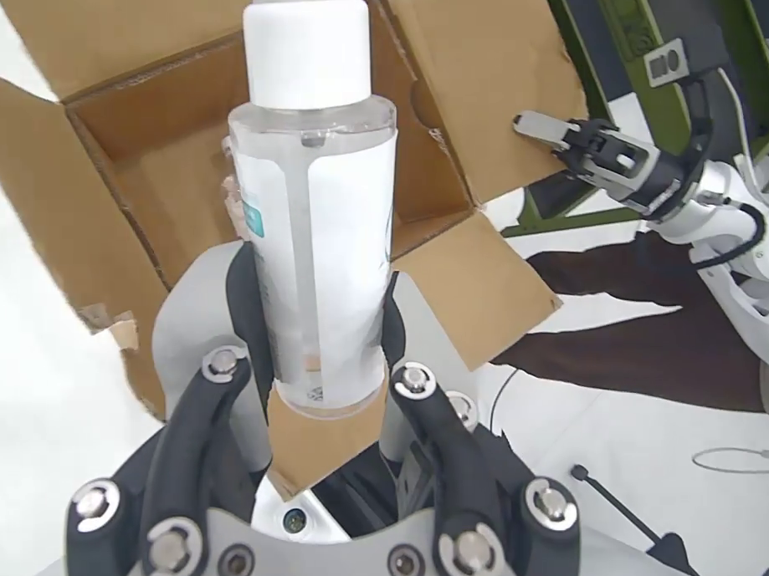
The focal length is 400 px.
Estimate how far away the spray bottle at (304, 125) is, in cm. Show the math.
Physical span ≈ 3.9 cm
Opposite edges: (227, 122), (397, 130)
Span in pixels = √((397 - 227)² + (130 - 122)²) = 170 px
Distance = focal length · physical span / span in pixels = 400 · 3.9 / 170 = 9.2 cm
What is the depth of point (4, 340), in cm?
41.1
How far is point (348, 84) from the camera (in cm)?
8.5
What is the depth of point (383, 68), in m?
0.400
